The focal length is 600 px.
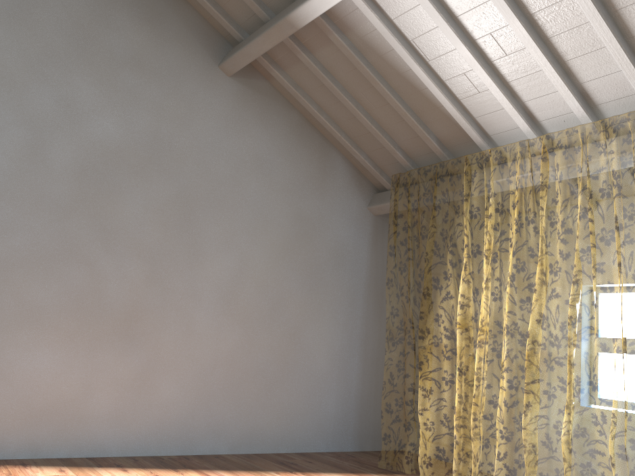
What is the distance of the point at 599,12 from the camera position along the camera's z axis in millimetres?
3455

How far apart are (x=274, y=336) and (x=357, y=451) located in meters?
1.45

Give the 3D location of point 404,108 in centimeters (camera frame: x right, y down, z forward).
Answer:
(70, -105, 488)

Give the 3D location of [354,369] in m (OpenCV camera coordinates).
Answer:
(0.35, 1.27, 5.76)

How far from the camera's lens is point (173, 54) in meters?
4.97

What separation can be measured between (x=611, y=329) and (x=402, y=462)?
601 centimetres

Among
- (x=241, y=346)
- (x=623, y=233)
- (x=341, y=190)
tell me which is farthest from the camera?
(x=623, y=233)

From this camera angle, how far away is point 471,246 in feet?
48.4

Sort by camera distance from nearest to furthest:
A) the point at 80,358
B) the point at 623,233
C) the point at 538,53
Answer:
1. the point at 538,53
2. the point at 80,358
3. the point at 623,233

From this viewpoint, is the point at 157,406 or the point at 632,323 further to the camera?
the point at 632,323

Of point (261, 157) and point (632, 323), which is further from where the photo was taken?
point (632, 323)

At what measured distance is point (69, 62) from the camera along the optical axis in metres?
4.47

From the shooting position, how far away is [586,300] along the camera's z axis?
1220 cm

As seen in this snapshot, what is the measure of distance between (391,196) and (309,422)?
1051 cm

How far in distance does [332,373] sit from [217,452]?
4.30 feet

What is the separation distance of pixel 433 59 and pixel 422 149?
1.06 meters

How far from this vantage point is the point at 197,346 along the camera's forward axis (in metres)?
4.84

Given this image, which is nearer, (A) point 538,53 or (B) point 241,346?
(A) point 538,53

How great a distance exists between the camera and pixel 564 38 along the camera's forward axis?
3.76 metres

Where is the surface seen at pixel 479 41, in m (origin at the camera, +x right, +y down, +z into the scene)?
(1.09, -1.33, 4.08)

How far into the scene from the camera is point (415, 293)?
573 inches

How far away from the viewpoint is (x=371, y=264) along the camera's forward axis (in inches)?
237

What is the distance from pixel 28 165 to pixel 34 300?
3.16ft
